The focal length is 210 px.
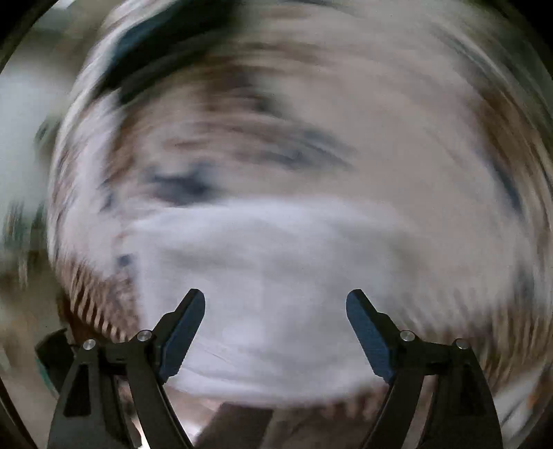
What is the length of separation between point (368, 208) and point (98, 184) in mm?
562

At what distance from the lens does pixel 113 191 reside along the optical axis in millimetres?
347

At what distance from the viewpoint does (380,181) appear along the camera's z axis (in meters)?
0.197

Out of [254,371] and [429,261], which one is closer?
[429,261]

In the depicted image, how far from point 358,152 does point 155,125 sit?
33.9cm

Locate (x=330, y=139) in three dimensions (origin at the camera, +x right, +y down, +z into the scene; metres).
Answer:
(0.058, -0.103, 0.211)

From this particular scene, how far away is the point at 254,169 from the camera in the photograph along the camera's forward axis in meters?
0.244

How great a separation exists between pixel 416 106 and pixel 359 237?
0.172 meters

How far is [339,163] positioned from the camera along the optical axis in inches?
8.29

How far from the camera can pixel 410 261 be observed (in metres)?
0.189

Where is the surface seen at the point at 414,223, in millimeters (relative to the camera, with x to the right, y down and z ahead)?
(142, -11, 186)

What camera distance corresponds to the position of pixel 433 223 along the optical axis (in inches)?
7.04

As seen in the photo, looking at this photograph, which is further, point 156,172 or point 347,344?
point 156,172

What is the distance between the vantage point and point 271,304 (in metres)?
0.236

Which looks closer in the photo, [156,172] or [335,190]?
[335,190]

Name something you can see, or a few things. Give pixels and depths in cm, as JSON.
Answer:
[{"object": "white pants", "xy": [276, 294], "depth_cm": 23.5}]

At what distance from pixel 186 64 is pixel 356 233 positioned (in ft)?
1.348

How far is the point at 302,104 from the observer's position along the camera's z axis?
217 mm
